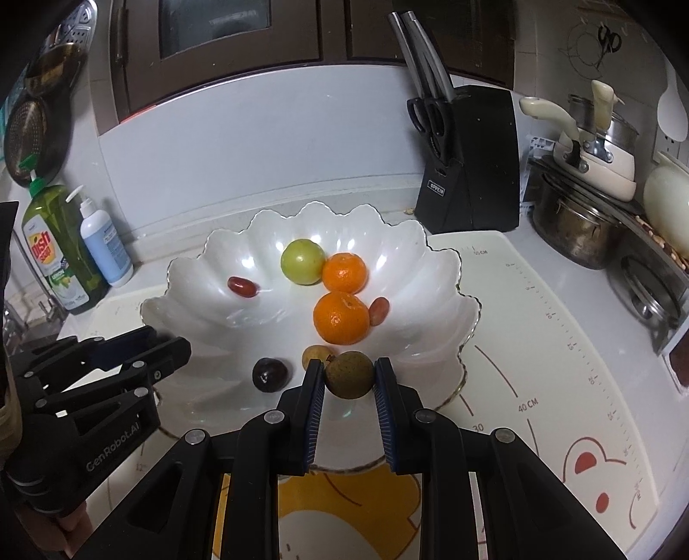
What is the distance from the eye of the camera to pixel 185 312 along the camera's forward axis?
9.05 inches

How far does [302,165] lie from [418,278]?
0.253 meters

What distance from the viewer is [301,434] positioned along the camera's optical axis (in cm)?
7.2

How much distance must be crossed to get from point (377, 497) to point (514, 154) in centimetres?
42.4

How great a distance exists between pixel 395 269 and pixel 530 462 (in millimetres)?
232

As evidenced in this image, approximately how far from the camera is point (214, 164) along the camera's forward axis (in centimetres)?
32.3

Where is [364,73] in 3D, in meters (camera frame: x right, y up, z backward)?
(0.024, 0.316, -0.277)

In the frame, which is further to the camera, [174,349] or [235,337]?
[235,337]

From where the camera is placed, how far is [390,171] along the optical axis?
1.311 feet

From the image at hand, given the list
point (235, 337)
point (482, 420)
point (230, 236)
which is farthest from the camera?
point (230, 236)

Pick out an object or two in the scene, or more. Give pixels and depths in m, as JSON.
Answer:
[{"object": "brownish-green longan", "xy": [349, 374], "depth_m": 0.112}, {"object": "bear-print measuring mat", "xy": [560, 344], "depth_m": 0.222}, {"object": "white scalloped bowl", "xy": [193, 301], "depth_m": 0.244}]

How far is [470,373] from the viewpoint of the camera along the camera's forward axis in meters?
0.213

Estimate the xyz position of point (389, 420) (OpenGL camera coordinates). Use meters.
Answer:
(0.013, -0.040, -0.077)

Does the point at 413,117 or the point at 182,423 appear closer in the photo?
the point at 182,423

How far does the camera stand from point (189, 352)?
15.1 centimetres

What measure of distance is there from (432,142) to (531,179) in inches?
9.09

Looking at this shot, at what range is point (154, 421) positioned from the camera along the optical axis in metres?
0.079

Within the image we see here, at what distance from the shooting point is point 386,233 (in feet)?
0.911
